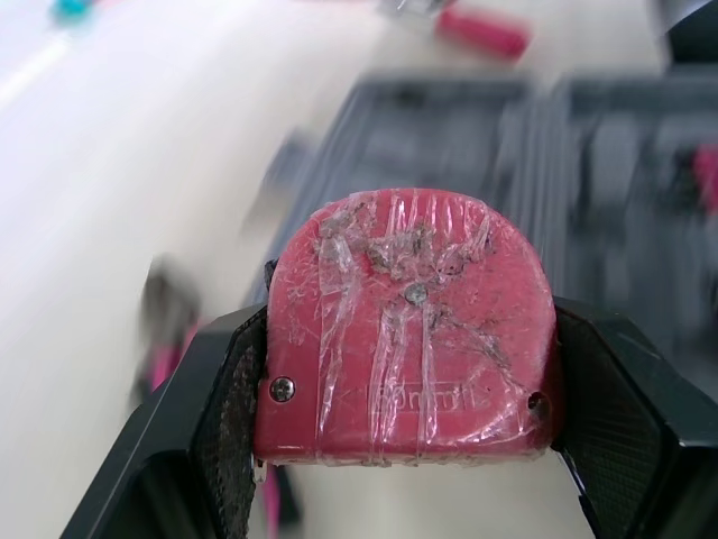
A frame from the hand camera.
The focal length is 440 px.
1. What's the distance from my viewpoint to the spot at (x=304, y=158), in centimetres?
around 25.7 cm
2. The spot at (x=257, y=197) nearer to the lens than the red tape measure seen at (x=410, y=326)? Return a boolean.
false
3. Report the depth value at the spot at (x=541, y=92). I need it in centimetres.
around 25.4 cm
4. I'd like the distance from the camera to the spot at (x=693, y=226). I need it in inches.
around 7.4 in
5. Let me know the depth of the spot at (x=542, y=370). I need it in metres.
around 0.078 m
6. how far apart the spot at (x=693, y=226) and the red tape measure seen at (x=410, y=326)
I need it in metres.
around 0.172 m
